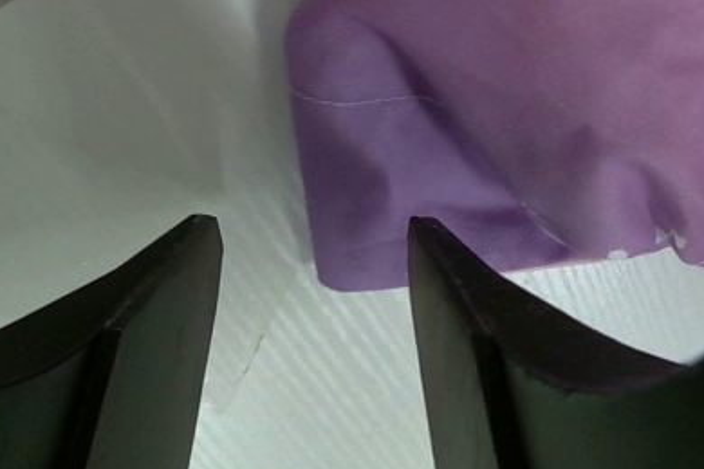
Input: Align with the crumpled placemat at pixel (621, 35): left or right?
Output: Horizontally, the crumpled placemat at pixel (621, 35) is offset from the gripper to the right.
